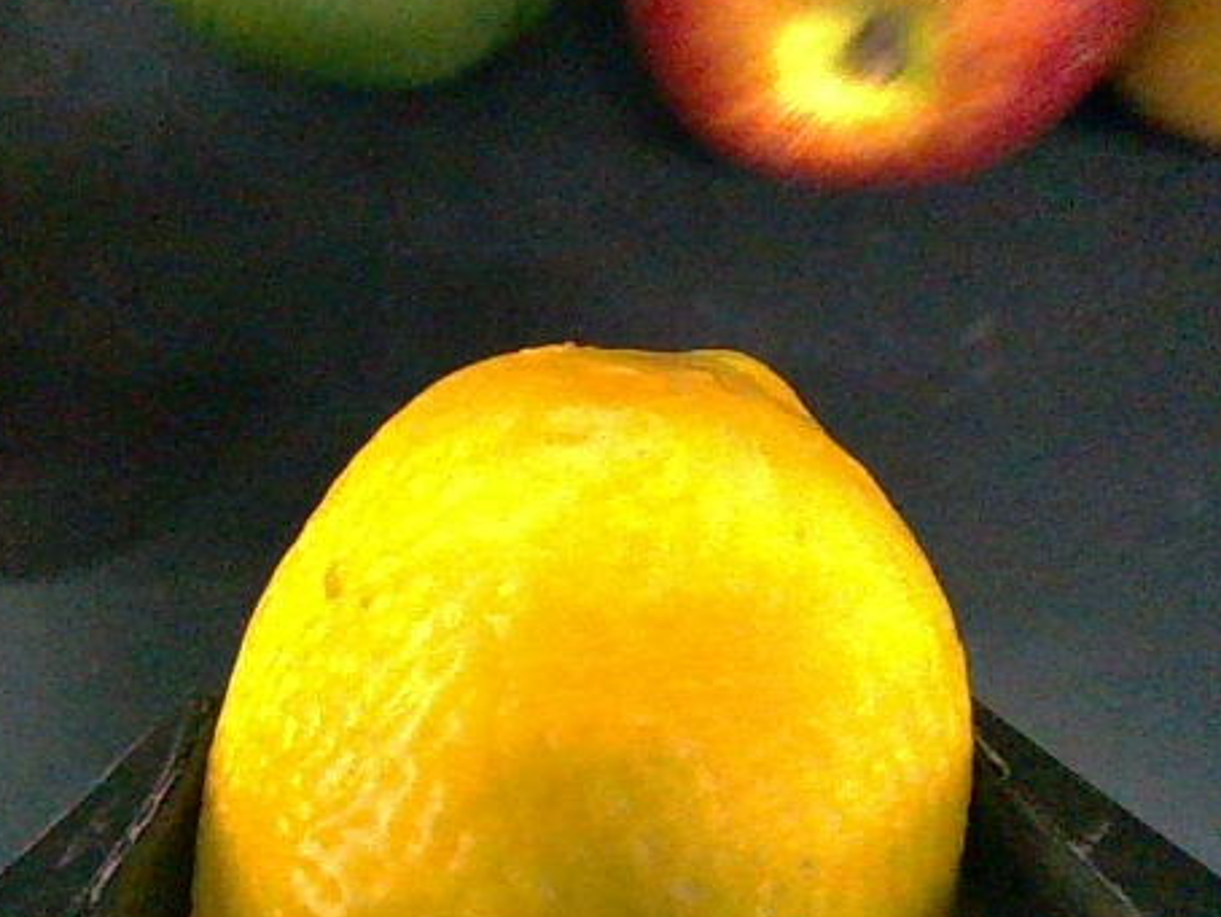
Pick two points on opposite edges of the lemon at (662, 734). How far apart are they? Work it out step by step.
Physical size ≈ 5.8 cm
Opposite edges: (216, 734), (972, 734)
Size in pixels = 972 - 216 = 756 px
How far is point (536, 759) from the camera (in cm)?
7.0
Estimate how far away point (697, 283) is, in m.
0.193
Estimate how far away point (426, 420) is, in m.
0.084
